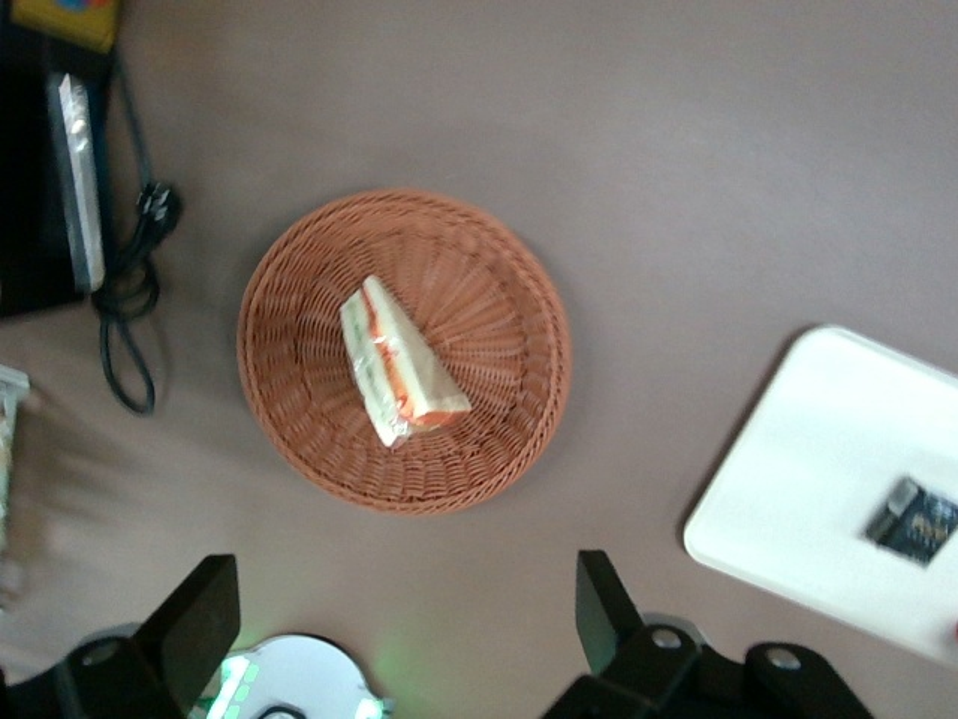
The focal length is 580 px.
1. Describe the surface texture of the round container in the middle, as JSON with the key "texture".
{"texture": "woven"}
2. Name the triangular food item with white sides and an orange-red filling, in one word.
Sandwich
3. In the real world, how wide is the basket at [298, 399]?
289 mm
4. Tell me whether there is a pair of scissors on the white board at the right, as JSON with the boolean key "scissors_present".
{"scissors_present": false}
5. How far away from the viewer does the sandwich at [398, 366] sit?
459 mm
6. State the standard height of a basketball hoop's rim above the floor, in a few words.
10 feet (about 3.05 m)
